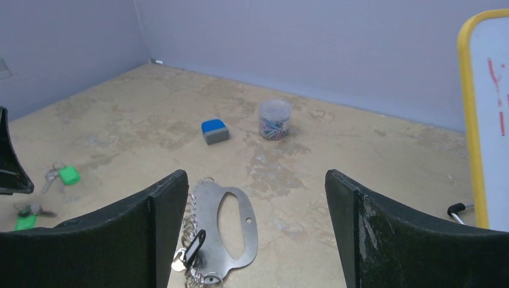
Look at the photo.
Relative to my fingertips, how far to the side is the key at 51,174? 33.6 centimetres to the left
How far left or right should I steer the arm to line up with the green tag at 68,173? 30.6 centimetres to the left
